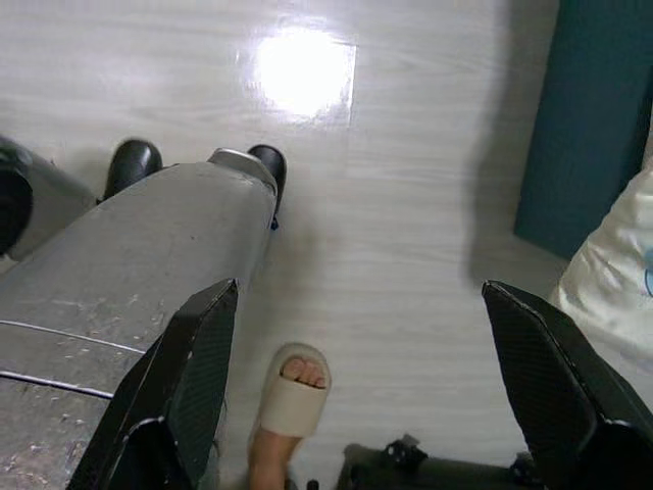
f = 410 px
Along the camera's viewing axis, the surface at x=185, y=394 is 0.075 metres out.
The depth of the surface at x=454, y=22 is 0.593 metres.
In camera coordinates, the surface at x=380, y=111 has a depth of 0.629 metres.
